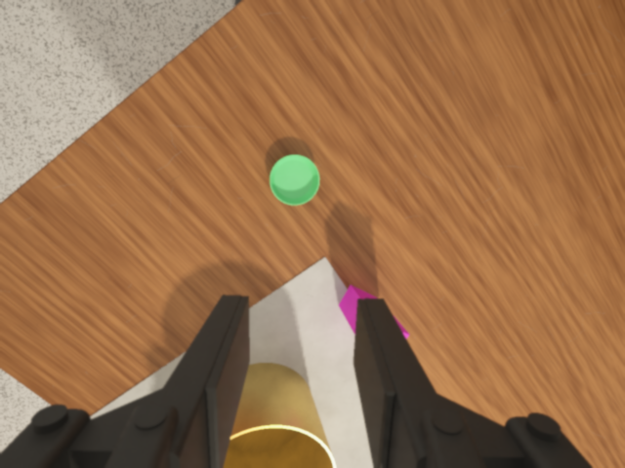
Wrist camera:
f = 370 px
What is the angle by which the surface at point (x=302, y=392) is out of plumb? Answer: about 4°
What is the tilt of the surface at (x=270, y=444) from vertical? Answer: about 89°
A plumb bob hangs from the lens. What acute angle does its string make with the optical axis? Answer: about 18°
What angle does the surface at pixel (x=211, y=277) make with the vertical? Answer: about 90°
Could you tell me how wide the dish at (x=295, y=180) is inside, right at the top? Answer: about 53mm
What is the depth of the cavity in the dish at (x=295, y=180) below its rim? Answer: about 12mm
